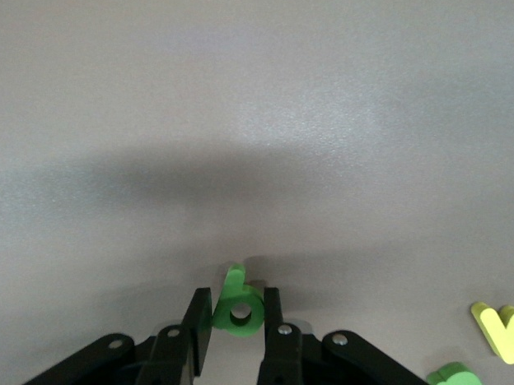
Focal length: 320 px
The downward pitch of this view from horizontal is 84°.
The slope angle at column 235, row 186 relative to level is 0°.
